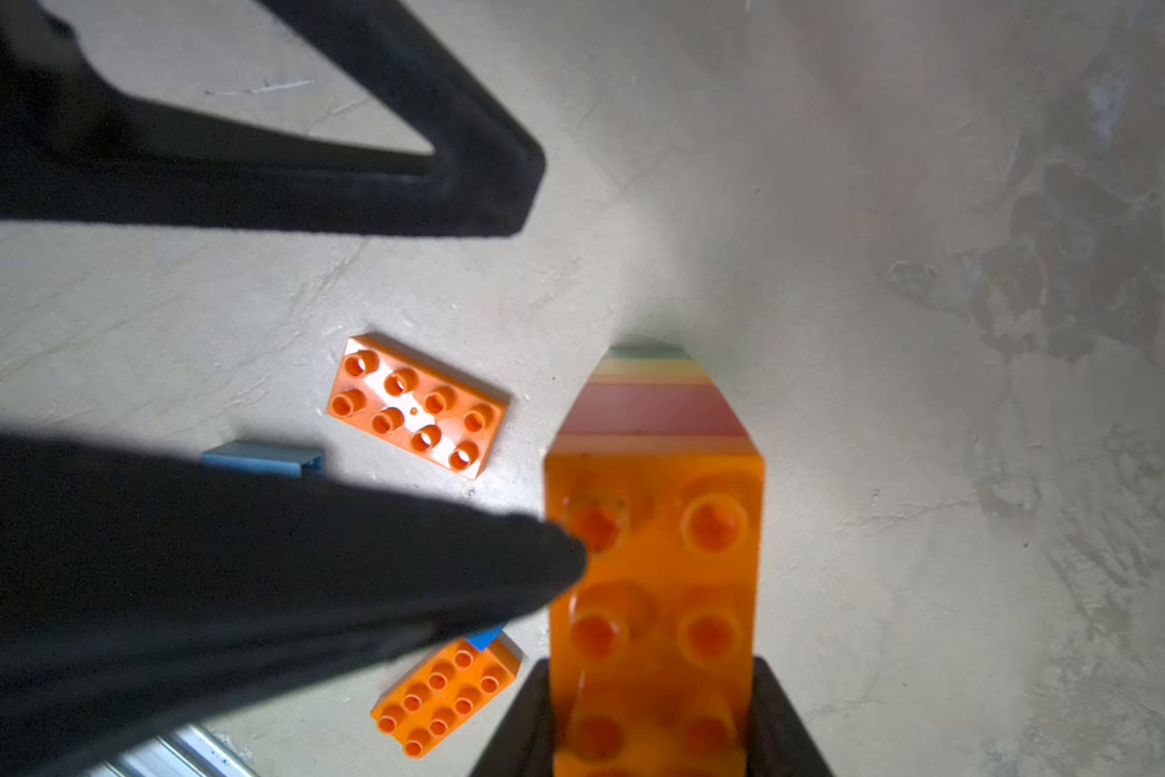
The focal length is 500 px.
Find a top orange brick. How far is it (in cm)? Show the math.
Position in the image: (390, 397)
Endpoints: (397, 445), (432, 368)
Size in the image = √((432 − 397)² + (445 − 368)²) = 85 px
Physical size ≈ 3.4 cm
Depth = focal length × physical size / size in the image = 500 × 3.4 / 85 = 20.0 cm
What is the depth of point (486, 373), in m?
0.205
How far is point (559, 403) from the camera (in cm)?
20.8
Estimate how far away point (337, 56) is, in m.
0.064
